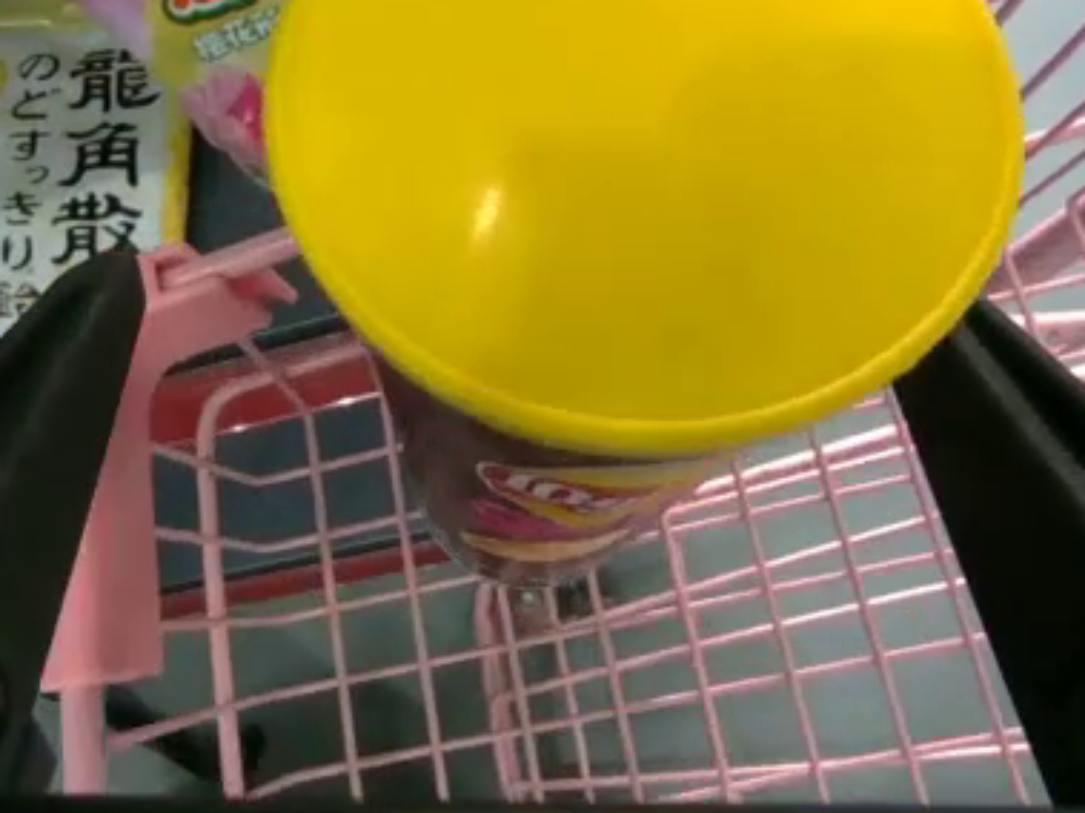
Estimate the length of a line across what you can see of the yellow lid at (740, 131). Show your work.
Real size: about 6.5 cm
Edge pixels: (267, 131), (1023, 131)
Size in pixels = 1023 - 267 = 756 px
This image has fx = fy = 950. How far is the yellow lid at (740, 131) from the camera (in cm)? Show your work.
Distance from the camera = focal length * real size / size in pixels = 950 * 6.5 / 756 = 8.2 cm
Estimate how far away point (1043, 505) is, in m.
0.084
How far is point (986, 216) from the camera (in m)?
0.077
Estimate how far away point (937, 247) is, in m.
0.077
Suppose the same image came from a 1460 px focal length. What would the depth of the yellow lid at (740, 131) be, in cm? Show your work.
Distance from the camera = focal length * real size / size in pixels = 1460 * 6.5 / 756 = 12.6 cm
